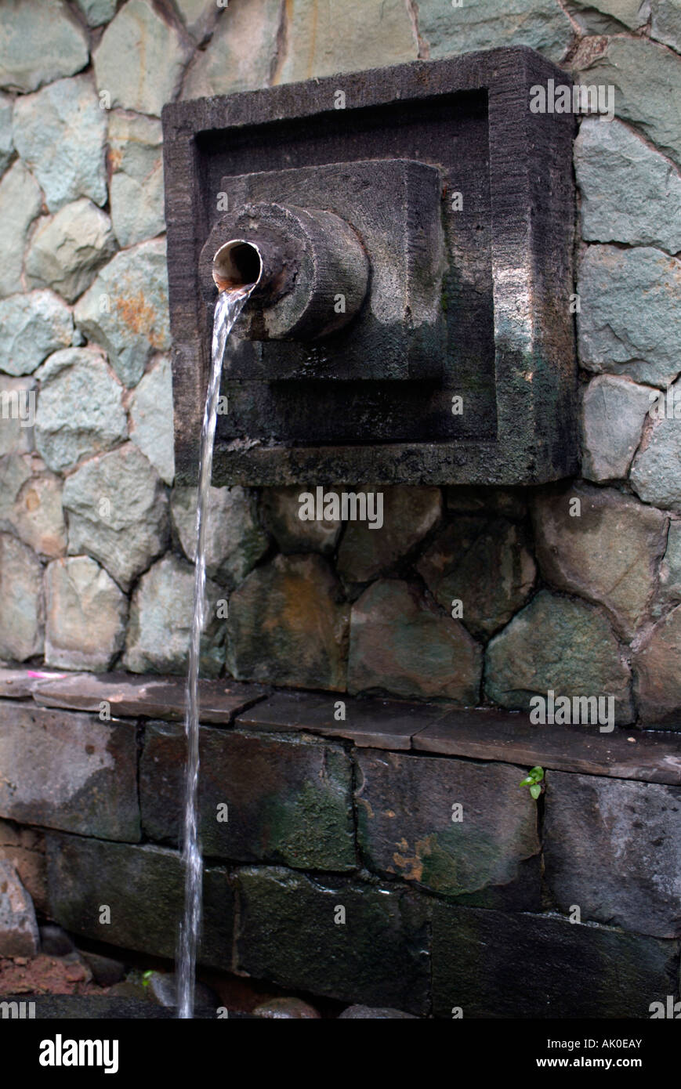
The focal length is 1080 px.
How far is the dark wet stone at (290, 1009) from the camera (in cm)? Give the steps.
Endpoints: (252, 1012), (319, 1013)
Actual size ≈ 18.8 cm
Size in pixels = √((319 − 252)² + (1013 − 1012)²) = 67 px
Distance = focal length × actual size ÷ size in pixels = 1080 × 18.8 ÷ 67 = 303.0 cm
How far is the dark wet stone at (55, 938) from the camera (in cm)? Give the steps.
Endpoints: (40, 944), (74, 944)
Actual size ≈ 10.9 cm
Size in pixels = 74 − 40 = 34 px
Distance = focal length × actual size ÷ size in pixels = 1080 × 10.9 ÷ 34 = 346.2 cm
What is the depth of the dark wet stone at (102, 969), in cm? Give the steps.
Endpoints: (79, 955), (125, 969)
Actual size ≈ 15.2 cm
Size in pixels = √((125 − 79)² + (969 − 955)²) = 48 px
Distance = focal length × actual size ÷ size in pixels = 1080 × 15.2 ÷ 48 = 342.0 cm
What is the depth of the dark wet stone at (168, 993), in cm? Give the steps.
Endpoints: (141, 980), (216, 1009)
Actual size ≈ 23.6 cm
Size in pixels = √((216 − 141)² + (1009 − 980)²) = 80 px
Distance = focal length × actual size ÷ size in pixels = 1080 × 23.6 ÷ 80 = 318.6 cm
